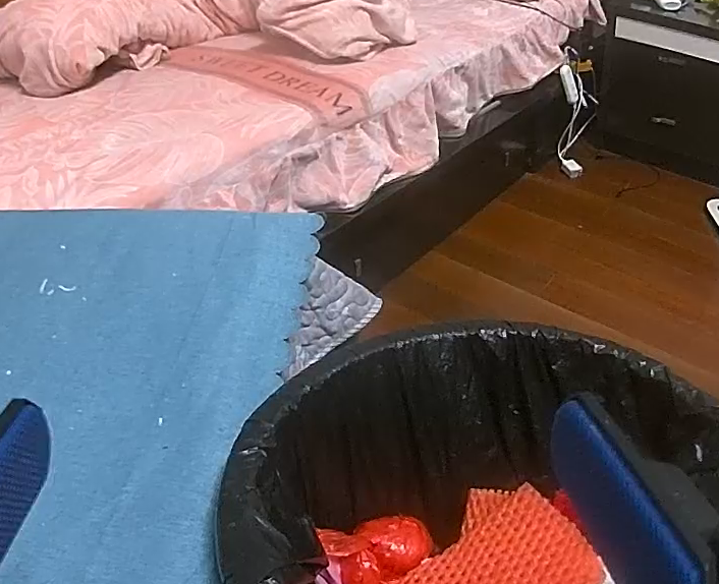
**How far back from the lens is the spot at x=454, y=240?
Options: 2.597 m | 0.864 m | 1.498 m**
1.498 m

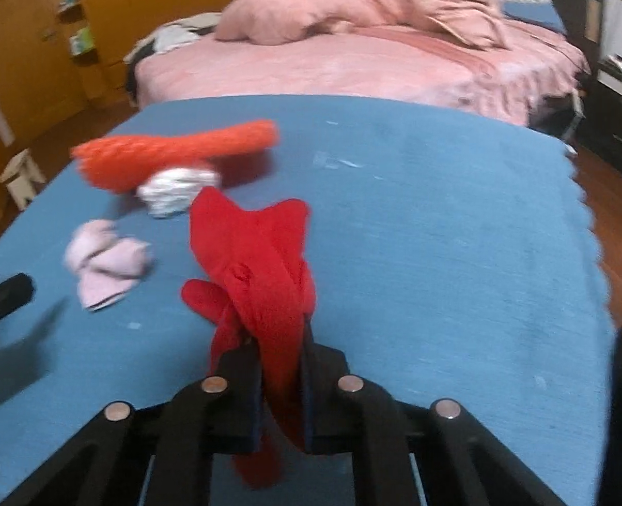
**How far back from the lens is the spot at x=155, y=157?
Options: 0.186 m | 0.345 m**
0.186 m

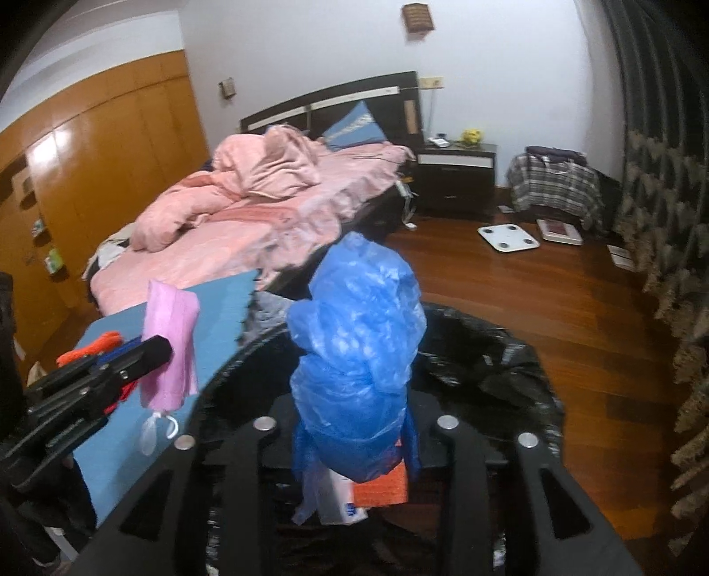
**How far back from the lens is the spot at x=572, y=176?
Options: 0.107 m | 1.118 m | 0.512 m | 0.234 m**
1.118 m

